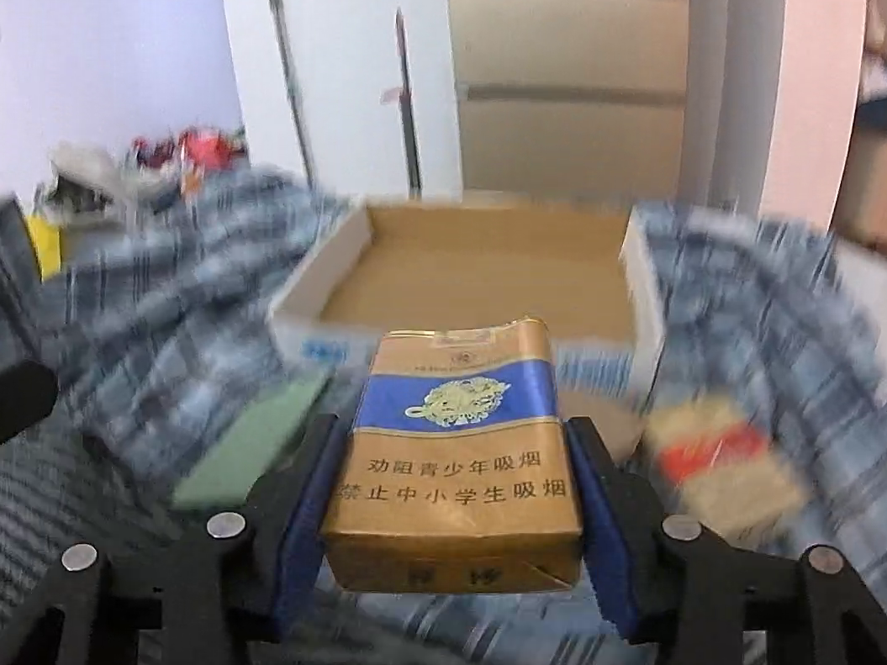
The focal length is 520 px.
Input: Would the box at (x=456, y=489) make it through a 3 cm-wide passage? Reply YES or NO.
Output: NO
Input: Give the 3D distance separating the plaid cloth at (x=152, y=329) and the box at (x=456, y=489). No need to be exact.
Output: Between the plaid cloth at (x=152, y=329) and the box at (x=456, y=489), the distance is 35 cm.
